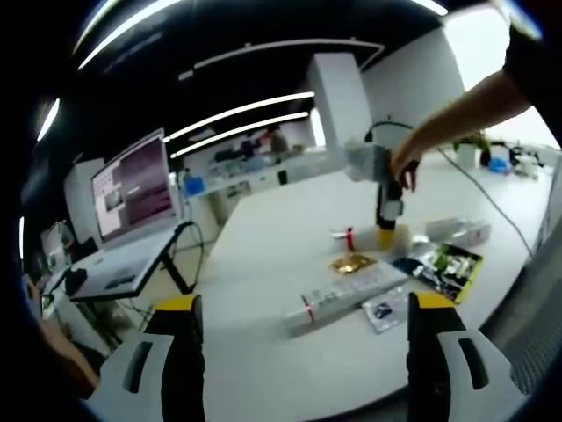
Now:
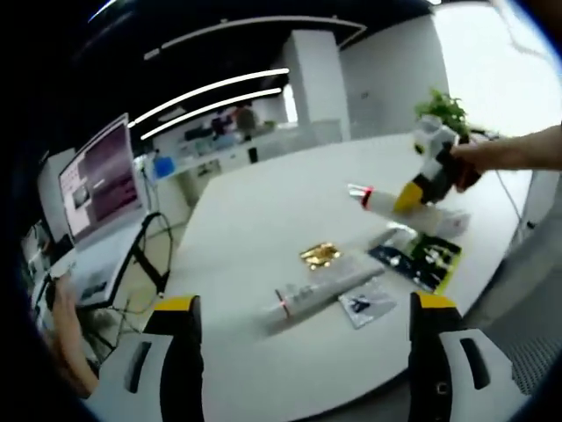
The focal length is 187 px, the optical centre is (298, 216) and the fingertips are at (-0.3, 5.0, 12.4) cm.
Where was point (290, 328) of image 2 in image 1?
[313, 331]
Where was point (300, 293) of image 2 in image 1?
[325, 299]
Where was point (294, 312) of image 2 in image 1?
[319, 317]
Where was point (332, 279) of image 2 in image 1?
[356, 287]
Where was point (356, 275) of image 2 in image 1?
[380, 284]
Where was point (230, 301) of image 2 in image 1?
[256, 306]
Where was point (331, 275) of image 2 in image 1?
[356, 284]
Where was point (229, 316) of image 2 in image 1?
[254, 320]
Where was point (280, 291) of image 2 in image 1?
[306, 296]
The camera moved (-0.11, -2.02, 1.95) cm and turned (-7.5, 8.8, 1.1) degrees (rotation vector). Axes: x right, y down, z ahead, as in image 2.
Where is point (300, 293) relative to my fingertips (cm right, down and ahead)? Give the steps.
Same point in image 1: (325, 299)
Lens distortion: too large to triangulate
Depth by eye ≈ 22.0 cm
Right of the camera ≈ 0.2 cm
Down from the camera ≈ 9.6 cm
Offset = (right, down, depth) - fingertips = (0.2, 9.6, 22.0) - (-0.3, 5.0, 12.4) = (0.5, 4.6, 9.6) cm
Between the fingers? no
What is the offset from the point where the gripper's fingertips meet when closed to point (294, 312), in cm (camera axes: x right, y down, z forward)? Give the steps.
Same point in image 1: (319, 317)
Lens distortion: significant, but it mostly cancels in the depth
Without the rotation = (319, 317) rotated by (7.5, -8.8, -1.1) degrees = (291, 287)
Disparity in y = 287 - 312 = -25 px
Pixels from centre = 287 - 216 = 71 px
Depth = (focal length × move down - pixels from centre × move ahead) / disparity = (187 × (-2.02) - 71 × 1.95) / (-25) = (-377.74 - 138.45) / (-25) = -516.19 / (-25) = 20.6 cm
Right of the camera ≈ -0.5 cm
Down from the camera ≈ 11.7 cm
Offset = (right, down, depth) - fingertips = (-0.5, 11.7, 20.6) - (-0.3, 5.0, 12.4) = (-0.2, 6.7, 8.2) cm
Between the fingers? no
